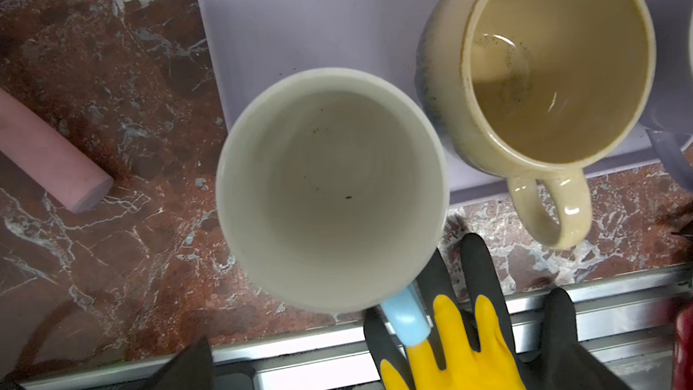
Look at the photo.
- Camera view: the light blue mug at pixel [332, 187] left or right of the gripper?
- Left.
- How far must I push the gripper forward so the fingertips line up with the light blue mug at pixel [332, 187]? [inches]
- 5.4 inches.
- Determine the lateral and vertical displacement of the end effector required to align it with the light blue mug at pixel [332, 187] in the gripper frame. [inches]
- 1.2 inches left and 1.1 inches down.
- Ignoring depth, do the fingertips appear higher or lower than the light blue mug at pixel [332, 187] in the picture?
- Lower.
